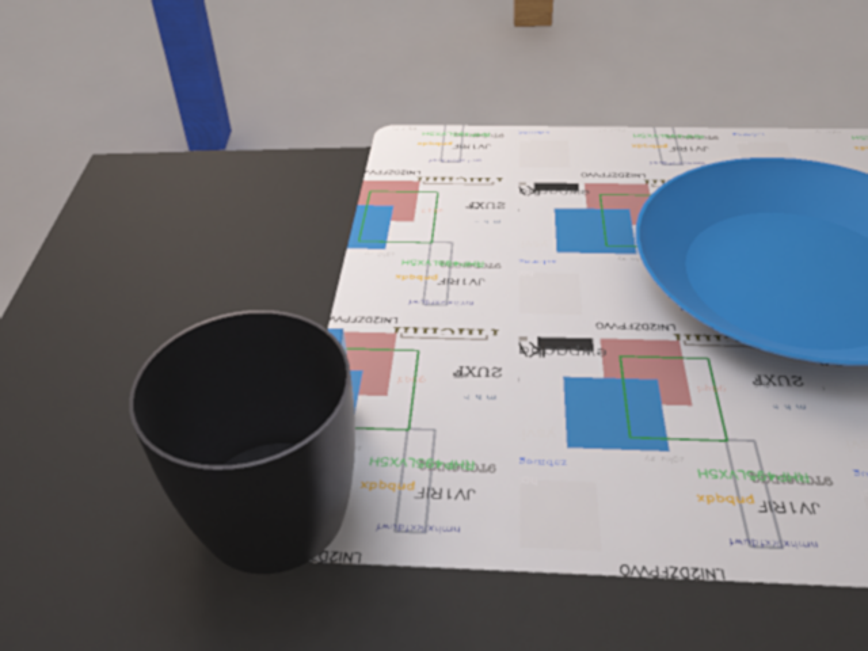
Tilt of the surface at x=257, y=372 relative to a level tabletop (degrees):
85
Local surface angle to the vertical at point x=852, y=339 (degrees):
90
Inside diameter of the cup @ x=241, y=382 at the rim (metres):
0.09
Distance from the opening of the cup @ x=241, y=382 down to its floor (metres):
0.08
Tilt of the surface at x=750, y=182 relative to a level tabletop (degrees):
35
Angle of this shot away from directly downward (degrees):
48
